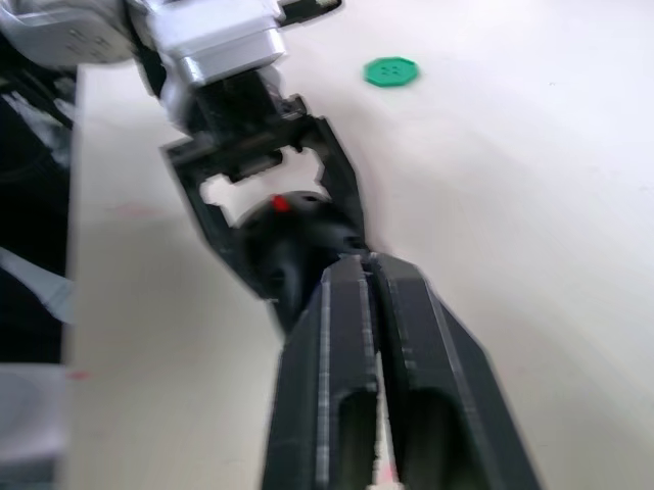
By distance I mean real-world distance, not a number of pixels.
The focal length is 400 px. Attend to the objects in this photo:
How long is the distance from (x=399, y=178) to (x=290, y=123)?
8.7 cm

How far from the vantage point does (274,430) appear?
0.192 feet

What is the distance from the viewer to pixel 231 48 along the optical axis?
0.153 m

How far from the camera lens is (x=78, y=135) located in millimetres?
331

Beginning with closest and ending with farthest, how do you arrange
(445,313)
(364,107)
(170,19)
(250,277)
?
1. (445,313)
2. (170,19)
3. (250,277)
4. (364,107)

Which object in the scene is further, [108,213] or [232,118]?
[108,213]

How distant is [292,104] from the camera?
202 mm

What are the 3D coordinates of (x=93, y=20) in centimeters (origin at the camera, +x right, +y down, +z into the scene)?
(-11.4, -10.7, 19.1)

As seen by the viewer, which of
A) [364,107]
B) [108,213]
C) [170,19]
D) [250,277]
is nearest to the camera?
[170,19]

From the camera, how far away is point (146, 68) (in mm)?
201

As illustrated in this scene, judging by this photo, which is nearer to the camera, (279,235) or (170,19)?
(170,19)

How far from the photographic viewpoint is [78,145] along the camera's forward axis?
0.322 m

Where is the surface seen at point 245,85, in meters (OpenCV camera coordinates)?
(-0.037, -0.070, 0.177)

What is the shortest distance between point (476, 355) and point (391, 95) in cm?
29.4

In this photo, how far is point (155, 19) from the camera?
0.480ft

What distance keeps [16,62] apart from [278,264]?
0.236 meters

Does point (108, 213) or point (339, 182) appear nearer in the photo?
point (339, 182)

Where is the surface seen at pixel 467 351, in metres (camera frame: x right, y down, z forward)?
(0.023, 0.018, 0.065)

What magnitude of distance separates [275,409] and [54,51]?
239 mm

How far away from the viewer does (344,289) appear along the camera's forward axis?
74 millimetres

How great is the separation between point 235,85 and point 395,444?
0.159 m

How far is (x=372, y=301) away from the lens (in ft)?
0.255

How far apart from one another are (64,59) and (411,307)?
24.1 centimetres
